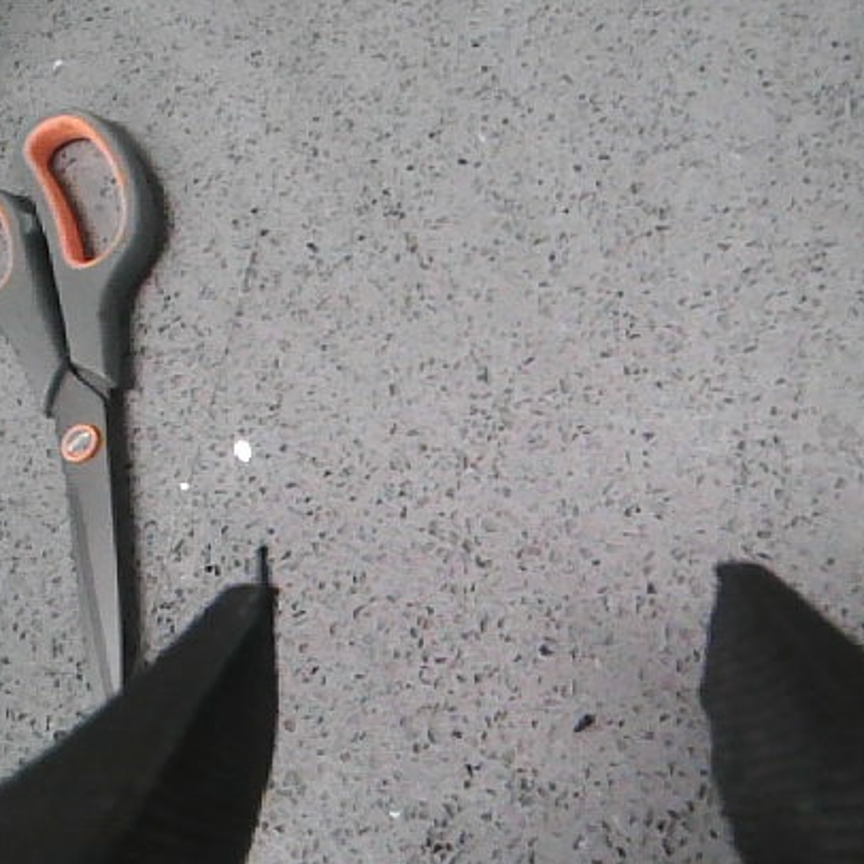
> need to line the fingers up with the scissors, which way, left or right?
Left
